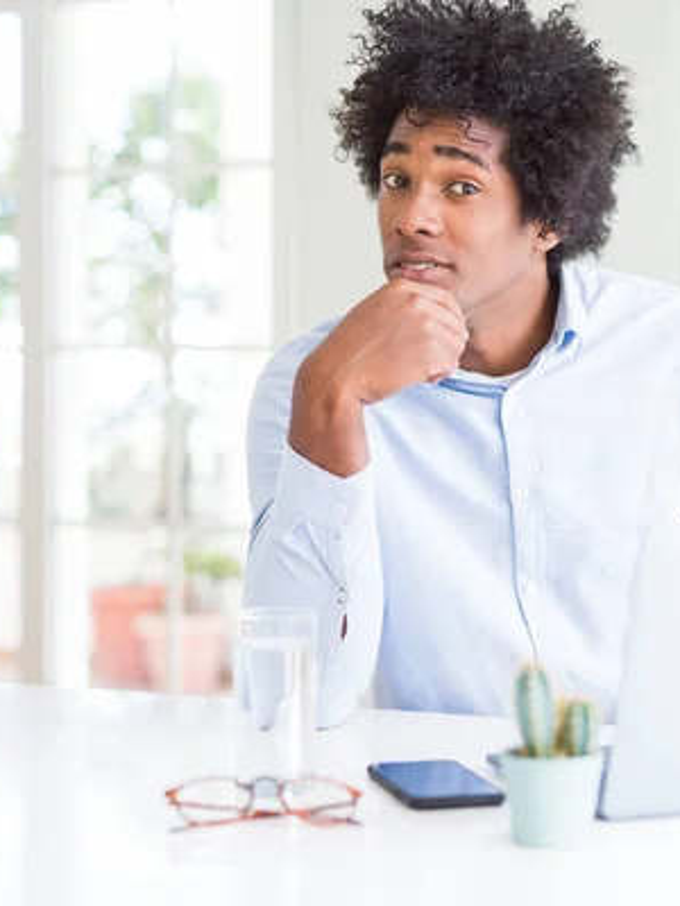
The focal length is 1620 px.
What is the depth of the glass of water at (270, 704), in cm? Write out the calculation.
Opposite edges: (274, 609), (274, 776)
Actual size across the line of sight: about 13.6 cm
Apparent size = 776 - 609 = 167 px
Distance from the camera = focal length * actual size / apparent size = 1620 * 13.6 / 167 = 131.9 cm
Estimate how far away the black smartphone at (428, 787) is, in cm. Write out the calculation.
Opposite edges: (368, 767), (505, 798)
Actual size across the line of sight: about 11.7 cm
Apparent size = sqrt((505 - 368)^2 + (798 - 767)^2) = 140 px
Distance from the camera = focal length * actual size / apparent size = 1620 * 11.7 / 140 = 135.4 cm
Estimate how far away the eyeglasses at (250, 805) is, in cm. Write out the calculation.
Opposite edges: (167, 803), (362, 797)
Actual size across the line of sight: about 15.9 cm
Apparent size = sqrt((362 - 167)^2 + (803 - 797)^2) = 195 px
Distance from the camera = focal length * actual size / apparent size = 1620 * 15.9 / 195 = 132.1 cm
